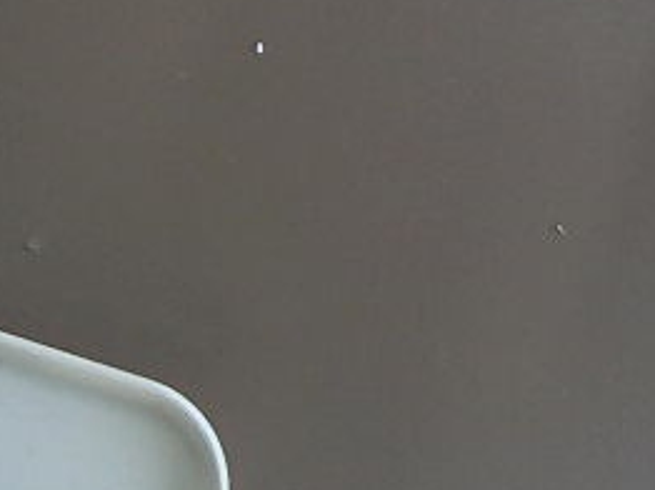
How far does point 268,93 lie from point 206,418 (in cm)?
10.6

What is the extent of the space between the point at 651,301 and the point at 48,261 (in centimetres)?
19.3

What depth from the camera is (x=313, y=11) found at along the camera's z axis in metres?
0.379

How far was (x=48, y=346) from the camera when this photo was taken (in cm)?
37.4

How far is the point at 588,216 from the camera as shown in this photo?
36.9 cm

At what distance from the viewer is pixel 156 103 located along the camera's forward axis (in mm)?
379

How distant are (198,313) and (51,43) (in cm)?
10.2

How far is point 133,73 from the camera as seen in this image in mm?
380

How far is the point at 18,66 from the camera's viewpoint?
38.3cm

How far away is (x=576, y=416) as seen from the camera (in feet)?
1.196

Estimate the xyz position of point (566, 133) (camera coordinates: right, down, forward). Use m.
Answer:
(0.078, -0.036, 0.372)

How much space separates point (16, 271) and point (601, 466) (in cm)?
19.6

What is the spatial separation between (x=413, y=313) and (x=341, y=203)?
0.042 m

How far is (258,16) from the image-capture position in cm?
38.0

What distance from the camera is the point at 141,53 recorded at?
1.249 ft

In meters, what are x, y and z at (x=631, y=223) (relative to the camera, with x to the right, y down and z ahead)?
(0.098, -0.007, 0.368)

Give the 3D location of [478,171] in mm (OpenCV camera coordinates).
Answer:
(49, -24, 372)

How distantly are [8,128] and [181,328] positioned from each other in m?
0.087
